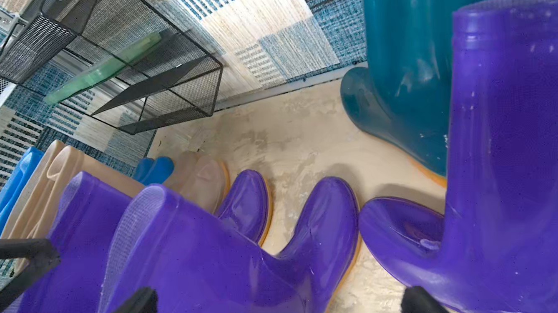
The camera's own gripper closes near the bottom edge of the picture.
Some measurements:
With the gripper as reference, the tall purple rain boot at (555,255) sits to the right.
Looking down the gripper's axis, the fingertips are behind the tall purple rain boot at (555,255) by 78 millimeters.
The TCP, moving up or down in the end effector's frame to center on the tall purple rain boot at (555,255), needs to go 59 millimeters down.
